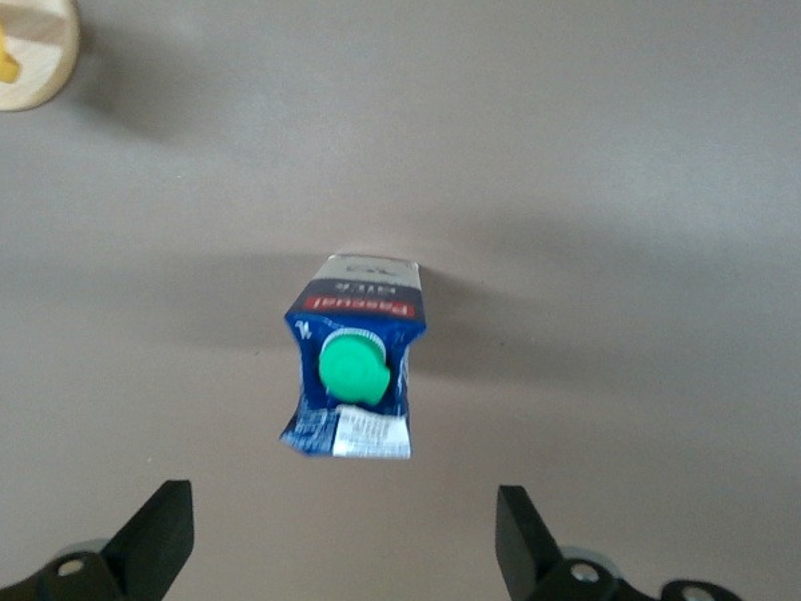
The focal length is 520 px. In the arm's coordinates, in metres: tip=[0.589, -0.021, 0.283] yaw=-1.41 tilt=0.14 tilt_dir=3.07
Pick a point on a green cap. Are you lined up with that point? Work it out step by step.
Green cap: pixel (354, 371)
Where the gripper would land: (362, 406)
Offset right in the picture ≈ -0.003 m
Offset up in the picture ≈ 0.019 m
Picture right, in the arm's axes = (cos(yaw), sin(yaw)) = (cos(-1.41), sin(-1.41)) = (0.160, -0.987)
Picture up, in the arm's axes = (-sin(yaw), cos(yaw)) = (0.987, 0.160)
Move = offset right × picture right + offset up × picture up = -0.003 × (0.160, -0.987) + 0.019 × (0.987, 0.160) = (0.018, 0.006) m
Goal = tip + move = (0.589, -0.021) + (0.018, 0.006) = (0.607, -0.015) m
Length of the move = √(0.018² + 0.006²) = 0.019 m
Lined up (within 0.02 m)? 0.019 < 0.02, so yes
